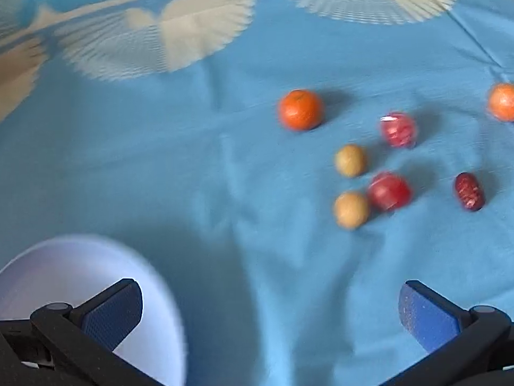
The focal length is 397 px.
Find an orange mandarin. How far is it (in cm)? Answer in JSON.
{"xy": [301, 109], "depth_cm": 34.0}
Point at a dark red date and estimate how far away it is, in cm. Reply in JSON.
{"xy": [470, 192], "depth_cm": 28.8}
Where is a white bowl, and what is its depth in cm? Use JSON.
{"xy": [72, 274], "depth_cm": 27.8}
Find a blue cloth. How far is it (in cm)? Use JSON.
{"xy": [231, 205], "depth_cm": 31.9}
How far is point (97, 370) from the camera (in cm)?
6.6
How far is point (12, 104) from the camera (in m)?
0.43
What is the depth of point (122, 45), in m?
0.45
